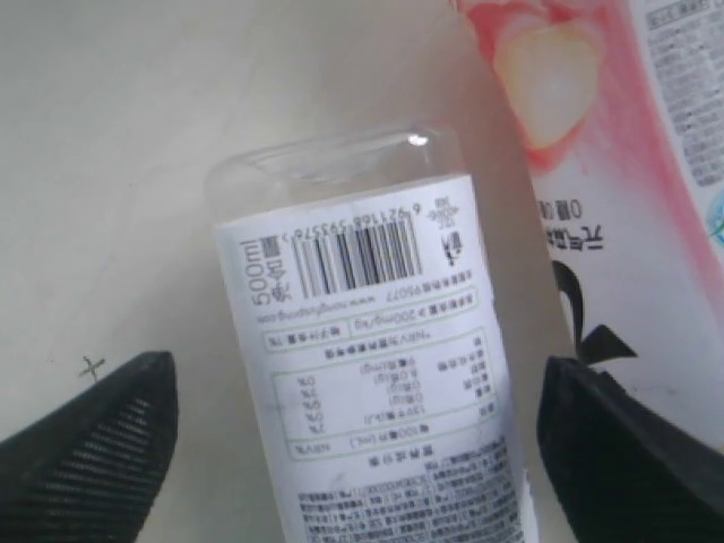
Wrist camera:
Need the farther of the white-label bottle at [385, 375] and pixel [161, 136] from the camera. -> pixel [161, 136]
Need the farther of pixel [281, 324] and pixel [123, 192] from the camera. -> pixel [123, 192]
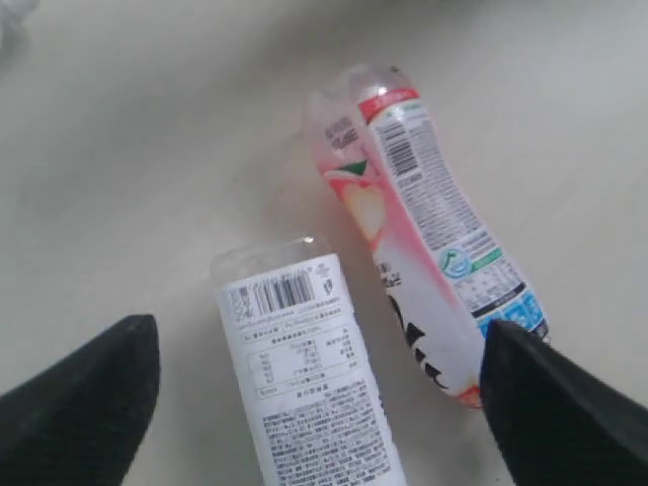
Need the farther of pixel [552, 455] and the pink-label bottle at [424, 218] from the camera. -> pink-label bottle at [424, 218]
